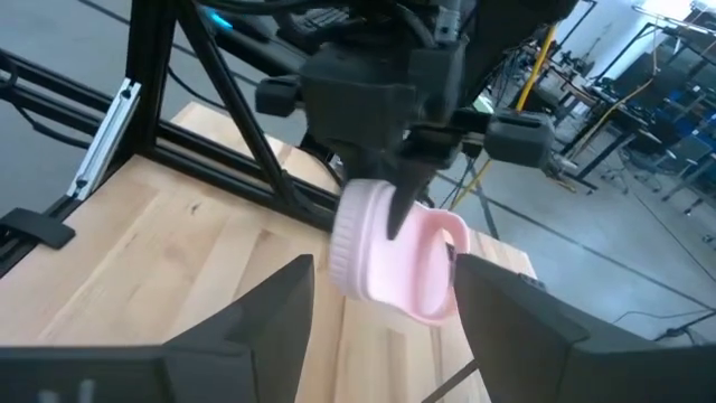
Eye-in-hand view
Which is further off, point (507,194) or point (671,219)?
Point (671,219), by depth.

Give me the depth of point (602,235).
Approximately 3.4 m.

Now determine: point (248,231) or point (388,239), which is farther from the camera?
I think point (248,231).

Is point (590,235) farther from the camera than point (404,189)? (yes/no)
Yes.

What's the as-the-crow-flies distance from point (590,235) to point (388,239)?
It's about 3.7 m.

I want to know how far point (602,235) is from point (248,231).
Just about 3.9 m.

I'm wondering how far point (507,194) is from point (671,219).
They're about 3.5 m apart.

